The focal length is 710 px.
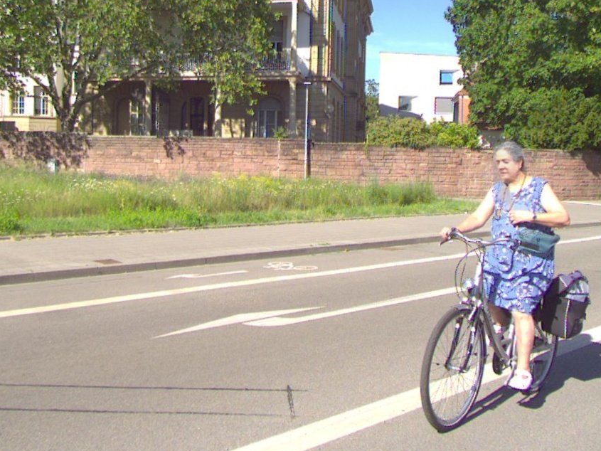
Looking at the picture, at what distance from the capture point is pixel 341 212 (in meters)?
18.6

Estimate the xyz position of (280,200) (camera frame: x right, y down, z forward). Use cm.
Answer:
(-57, -66, 1930)

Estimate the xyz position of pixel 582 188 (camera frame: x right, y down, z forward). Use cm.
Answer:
(1314, -172, 3503)

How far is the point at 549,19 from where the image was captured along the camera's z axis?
34961mm

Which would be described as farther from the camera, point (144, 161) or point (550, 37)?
point (550, 37)

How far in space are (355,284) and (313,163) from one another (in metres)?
21.7

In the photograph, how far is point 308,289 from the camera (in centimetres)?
901

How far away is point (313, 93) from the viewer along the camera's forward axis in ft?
141

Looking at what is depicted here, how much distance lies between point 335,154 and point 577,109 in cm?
1179

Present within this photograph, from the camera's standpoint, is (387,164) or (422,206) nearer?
(422,206)

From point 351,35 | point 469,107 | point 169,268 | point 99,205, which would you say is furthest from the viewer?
point 469,107

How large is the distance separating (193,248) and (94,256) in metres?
1.84

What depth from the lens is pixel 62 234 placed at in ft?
41.1

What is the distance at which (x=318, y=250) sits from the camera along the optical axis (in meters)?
13.3

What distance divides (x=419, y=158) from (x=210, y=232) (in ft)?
62.9

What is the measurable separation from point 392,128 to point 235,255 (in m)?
21.0

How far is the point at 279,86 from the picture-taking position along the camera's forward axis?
142 feet

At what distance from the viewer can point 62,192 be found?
15.6 m

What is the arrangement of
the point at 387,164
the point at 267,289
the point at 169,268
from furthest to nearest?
the point at 387,164 > the point at 169,268 > the point at 267,289

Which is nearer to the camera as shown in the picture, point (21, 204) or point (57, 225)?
point (57, 225)

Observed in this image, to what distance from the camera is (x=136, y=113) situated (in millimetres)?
42224

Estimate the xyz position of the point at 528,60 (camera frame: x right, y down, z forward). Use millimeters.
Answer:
(11186, -7878, 36045)

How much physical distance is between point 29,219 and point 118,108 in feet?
111
